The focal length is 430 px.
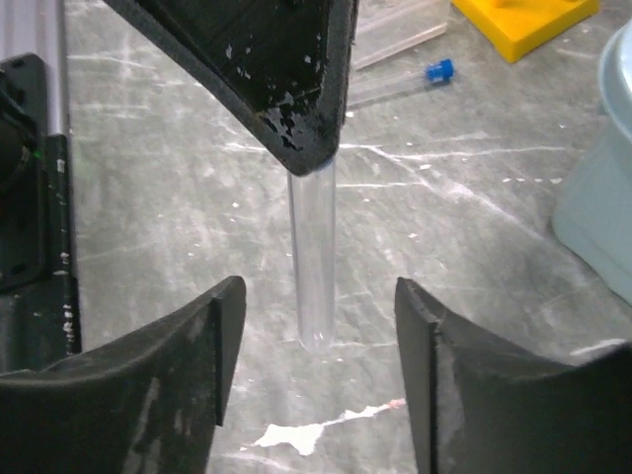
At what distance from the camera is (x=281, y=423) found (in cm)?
24.8

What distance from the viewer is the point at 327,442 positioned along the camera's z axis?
240 millimetres

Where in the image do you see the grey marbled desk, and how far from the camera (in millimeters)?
(156,189), 312 millimeters

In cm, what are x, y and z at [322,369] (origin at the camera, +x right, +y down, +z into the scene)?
(0.4, 7.8, 25.3)

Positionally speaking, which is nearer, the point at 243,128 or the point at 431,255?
the point at 431,255

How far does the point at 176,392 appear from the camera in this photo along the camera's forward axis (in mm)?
87

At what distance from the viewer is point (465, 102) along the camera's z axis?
0.291m

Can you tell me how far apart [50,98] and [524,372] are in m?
0.404

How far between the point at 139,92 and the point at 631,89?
0.330m

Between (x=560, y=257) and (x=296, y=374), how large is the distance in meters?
0.172

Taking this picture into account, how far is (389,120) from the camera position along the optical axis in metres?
0.297

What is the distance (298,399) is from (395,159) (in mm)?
164

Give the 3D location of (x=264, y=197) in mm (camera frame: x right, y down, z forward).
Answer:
(-35, -27, 295)

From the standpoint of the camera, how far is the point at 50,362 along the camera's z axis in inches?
11.16

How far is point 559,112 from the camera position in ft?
0.908

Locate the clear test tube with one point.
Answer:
(314, 248)

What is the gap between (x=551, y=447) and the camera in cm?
4.7

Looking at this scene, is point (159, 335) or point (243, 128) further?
point (243, 128)

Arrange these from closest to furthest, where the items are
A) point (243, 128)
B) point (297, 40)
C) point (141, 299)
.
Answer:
point (297, 40) < point (141, 299) < point (243, 128)
